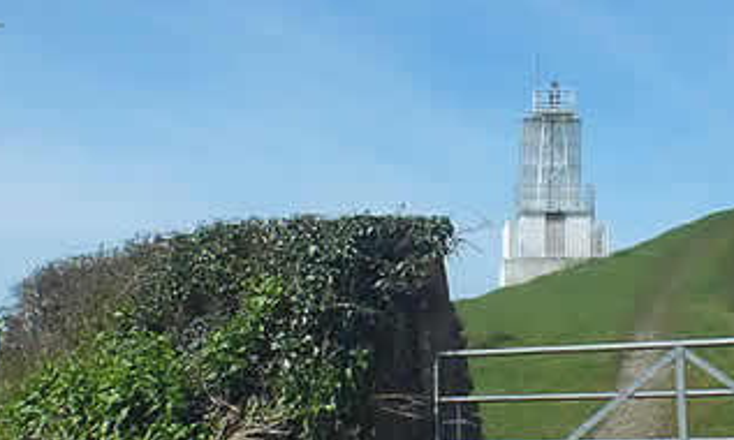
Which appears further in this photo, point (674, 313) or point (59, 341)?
point (674, 313)

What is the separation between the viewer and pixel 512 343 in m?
29.0

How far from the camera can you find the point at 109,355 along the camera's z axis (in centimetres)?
926

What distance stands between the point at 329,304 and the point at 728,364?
16.3m

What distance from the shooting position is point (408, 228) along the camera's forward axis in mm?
9017

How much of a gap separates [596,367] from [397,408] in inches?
657

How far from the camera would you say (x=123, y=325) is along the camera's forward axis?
9629 mm

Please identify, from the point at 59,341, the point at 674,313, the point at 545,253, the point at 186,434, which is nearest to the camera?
the point at 186,434

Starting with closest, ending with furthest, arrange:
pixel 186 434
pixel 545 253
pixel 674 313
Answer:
pixel 186 434 → pixel 674 313 → pixel 545 253

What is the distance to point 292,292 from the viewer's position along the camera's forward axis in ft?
28.3

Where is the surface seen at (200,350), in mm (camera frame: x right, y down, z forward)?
(-1345, 1055, 8974)

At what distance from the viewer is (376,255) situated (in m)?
8.85

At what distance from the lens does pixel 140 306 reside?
9589 millimetres

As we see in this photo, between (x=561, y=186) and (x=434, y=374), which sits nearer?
(x=434, y=374)

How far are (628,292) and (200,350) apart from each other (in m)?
28.7

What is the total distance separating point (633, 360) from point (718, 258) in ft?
53.7

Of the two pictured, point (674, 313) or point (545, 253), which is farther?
point (545, 253)

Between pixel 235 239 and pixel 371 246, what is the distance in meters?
1.23

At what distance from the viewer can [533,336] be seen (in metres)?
29.6

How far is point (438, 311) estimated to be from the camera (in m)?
9.79

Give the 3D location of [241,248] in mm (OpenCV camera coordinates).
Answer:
(-1039, 241, 9257)

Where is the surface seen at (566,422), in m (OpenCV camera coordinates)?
(3.46, 3.53, 19.57)

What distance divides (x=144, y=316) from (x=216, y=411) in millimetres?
1440
